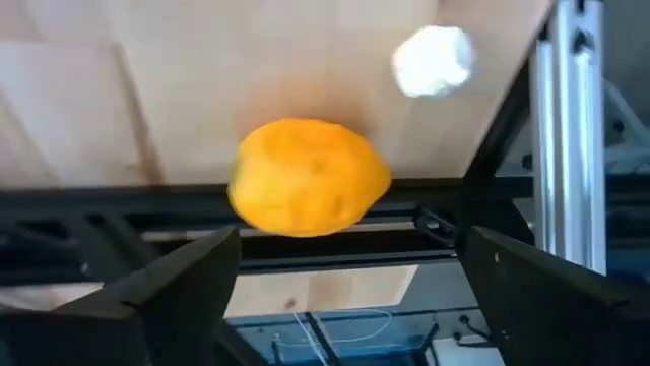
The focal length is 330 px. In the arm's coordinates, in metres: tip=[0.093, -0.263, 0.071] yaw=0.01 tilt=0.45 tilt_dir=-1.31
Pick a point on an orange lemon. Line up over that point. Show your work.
Orange lemon: pixel (308, 191)
Where the gripper would land: (337, 151)
Gap right in the picture ≈ -0.014 m
Gap up in the picture ≈ -0.009 m
Picture right, in the arm's axes = (cos(yaw), sin(yaw)) = (cos(0.01), sin(0.01)) = (1.000, 0.010)
Picture up, in the arm's axes = (-sin(yaw), cos(yaw)) = (-0.010, 1.000)
Move = gap right × picture right + gap up × picture up = -0.014 × (1.000, 0.010) + (-0.009) × (-0.010, 1.000) = (-0.014, -0.009) m
Goal = tip + move = (0.093, -0.263) + (-0.014, -0.009) = (0.079, -0.272) m
Length of the move = √((-0.014)² + (-0.009)²) = 0.017 m
Lined up before moving (within 0.02 m)? 0.017 < 0.02, so yes
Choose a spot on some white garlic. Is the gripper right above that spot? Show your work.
White garlic: pixel (434, 61)
Where the gripper would land: (337, 151)
Gap right in the picture ≈ 0.042 m
Gap up in the picture ≈ 0.033 m
Picture right, in the arm's axes = (cos(yaw), sin(yaw)) = (cos(0.01), sin(0.01)) = (1.000, 0.010)
Picture up, in the arm's axes = (-sin(yaw), cos(yaw)) = (-0.010, 1.000)
Move = gap right × picture right + gap up × picture up = 0.042 × (1.000, 0.010) + 0.033 × (-0.010, 1.000) = (0.042, 0.033) m
Goal = tip + move = (0.093, -0.263) + (0.042, 0.033) = (0.135, -0.230) m
Length of the move = √(0.042² + 0.033²) = 0.053 m
Lined up (within 0.02 m)? 0.053 ≥ 0.02, so no
